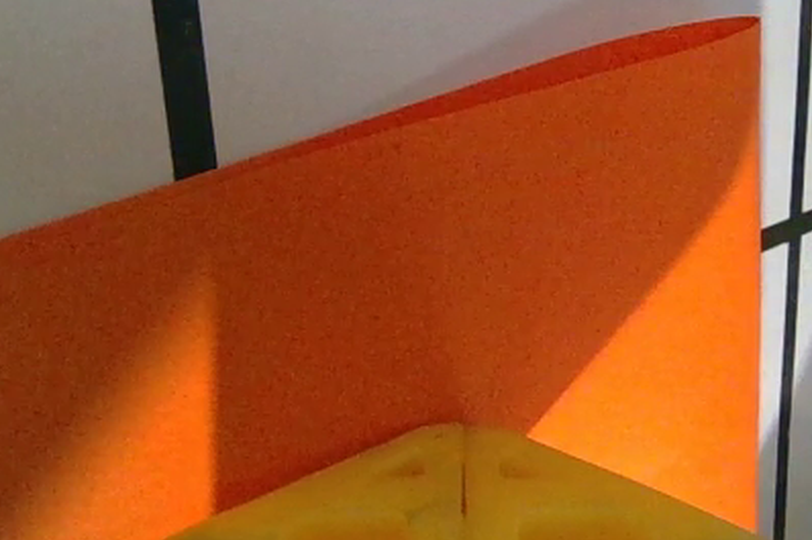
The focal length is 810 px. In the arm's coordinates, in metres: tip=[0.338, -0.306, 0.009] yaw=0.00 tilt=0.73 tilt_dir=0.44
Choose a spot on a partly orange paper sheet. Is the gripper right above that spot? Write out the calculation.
Partly orange paper sheet: at (519, 251)
Where the gripper would land: (449, 465)
Error right in the picture ≈ 0.008 m
Error up in the picture ≈ 0.025 m
Picture right, in the arm's axes = (cos(yaw), sin(yaw)) = (cos(0.00), sin(0.00)) = (1.000, 0.000)
Picture up, in the arm's axes = (-sin(yaw), cos(yaw)) = (0.000, 1.000)
Move = error right * picture right + error up * picture up = 0.008 * (1.000, 0.000) + 0.025 * (0.000, 1.000) = (0.008, 0.025) m
Target = tip + move = (0.338, -0.306) + (0.008, 0.025) = (0.346, -0.281) m
Length of the move = sqrt(0.008^2 + 0.025^2) = 0.026 m
Lined up (within 0.02 m)? 0.026 >= 0.02, so no
